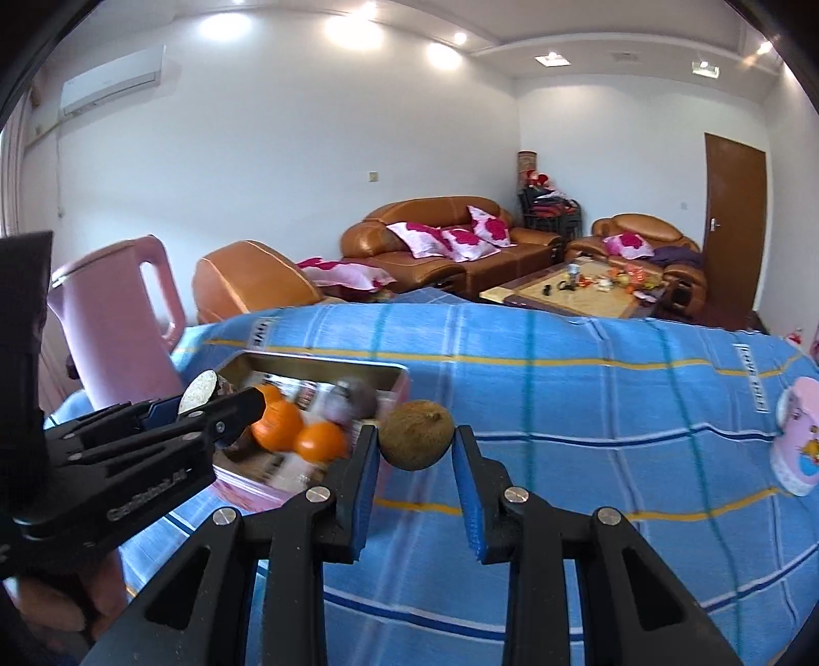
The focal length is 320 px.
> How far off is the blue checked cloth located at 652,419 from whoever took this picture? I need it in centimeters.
Around 22.4 cm.
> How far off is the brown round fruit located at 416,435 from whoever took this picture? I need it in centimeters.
Around 11.1 cm.
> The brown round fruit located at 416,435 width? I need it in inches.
Maybe 1.1 in.
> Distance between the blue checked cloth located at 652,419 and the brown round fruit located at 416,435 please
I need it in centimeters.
Just about 24.9 cm.
